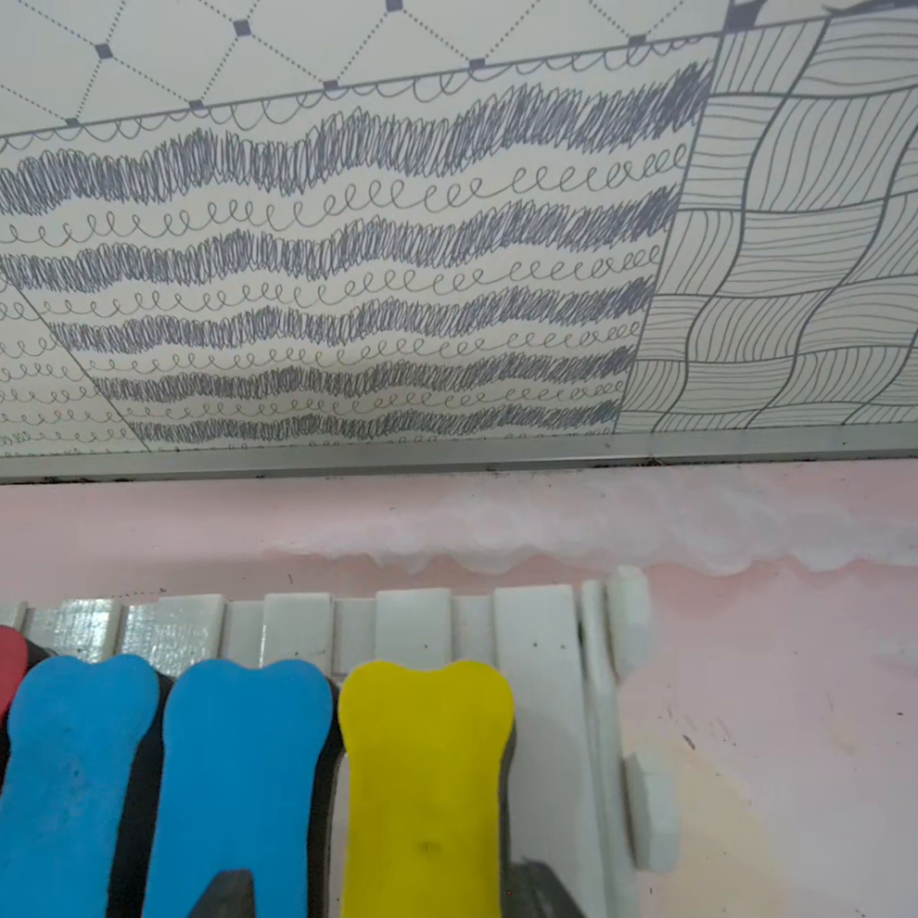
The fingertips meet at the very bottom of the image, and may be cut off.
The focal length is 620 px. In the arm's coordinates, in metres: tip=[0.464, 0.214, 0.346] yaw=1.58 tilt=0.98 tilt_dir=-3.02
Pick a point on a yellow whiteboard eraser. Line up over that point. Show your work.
Yellow whiteboard eraser: pixel (422, 770)
Spot straight below the gripper: (393, 902)
Offset right in the picture ≈ 0.005 m
Offset up in the picture ≈ 0.022 m
Picture right, in the arm's axes = (cos(yaw), sin(yaw)) = (cos(1.58), sin(1.58)) = (-0.009, 1.000)
Picture up, in the arm's axes = (-sin(yaw), cos(yaw)) = (-1.000, -0.009)
Move = offset right × picture right + offset up × picture up = 0.005 × (-0.009, 1.000) + 0.022 × (-1.000, -0.009) = (-0.022, 0.005) m
Target = tip + move = (0.464, 0.214) + (-0.022, 0.005) = (0.442, 0.219) m
Length of the move = √((-0.022)² + 0.005²) = 0.023 m
Lined up to begin with (within 0.02 m)? 0.023 ≥ 0.02, so no
